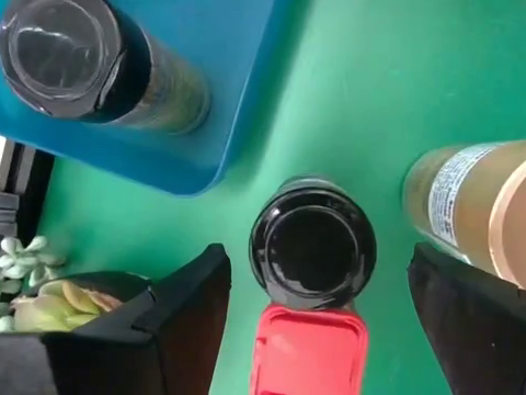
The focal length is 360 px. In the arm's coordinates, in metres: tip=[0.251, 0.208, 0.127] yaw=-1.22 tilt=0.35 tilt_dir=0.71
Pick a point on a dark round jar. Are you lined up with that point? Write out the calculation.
Dark round jar: pixel (313, 244)
Where the gripper would land: (320, 256)
Error right in the image ≈ -0.002 m
Error up in the image ≈ 0.004 m
Image right, in the arm's axes = (cos(yaw), sin(yaw)) = (cos(-1.22), sin(-1.22)) = (0.344, -0.939)
Image up, in the arm's axes = (-sin(yaw), cos(yaw)) = (0.939, 0.344)
Move = error right * image right + error up * image up = -0.002 * (0.344, -0.939) + 0.004 * (0.939, 0.344) = (0.003, 0.003) m
New position = tip + move = (0.251, 0.208) + (0.003, 0.003) = (0.254, 0.211) m
Distance to move = sqrt(0.003^2 + 0.003^2) = 0.004 m
Lined up (within 0.02 m)? 0.004 < 0.02, so yes
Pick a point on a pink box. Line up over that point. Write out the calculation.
Pink box: pixel (308, 350)
Where the gripper would land: (320, 256)
Error right in the image ≈ -0.006 m
Error up in the image ≈ -0.045 m
Image right, in the arm's axes = (cos(yaw), sin(yaw)) = (cos(-1.22), sin(-1.22)) = (0.344, -0.939)
Image up, in the arm's axes = (-sin(yaw), cos(yaw)) = (0.939, 0.344)
Move = error right * image right + error up * image up = -0.006 * (0.344, -0.939) + (-0.045) * (0.939, 0.344) = (-0.044, -0.010) m
New position = tip + move = (0.251, 0.208) + (-0.044, -0.010) = (0.207, 0.198) m
Distance to move = sqrt((-0.044)^2 + (-0.010)^2) = 0.045 m
Lined up already (within 0.02 m)? 0.045 >= 0.02, so no
